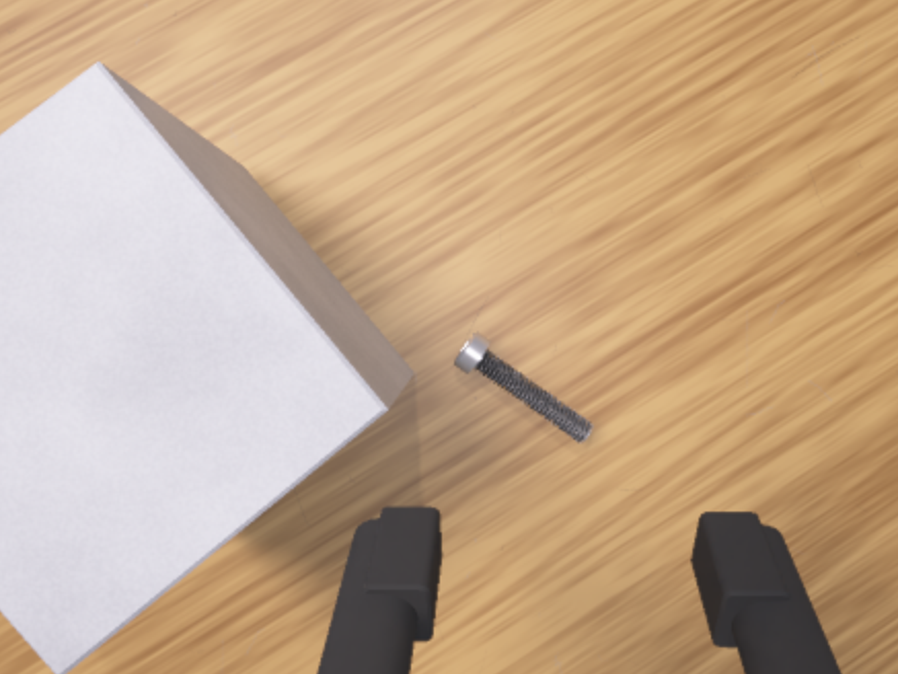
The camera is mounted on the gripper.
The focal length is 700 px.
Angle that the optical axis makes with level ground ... 88°
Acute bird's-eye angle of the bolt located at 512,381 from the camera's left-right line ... 36°
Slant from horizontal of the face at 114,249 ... 0°
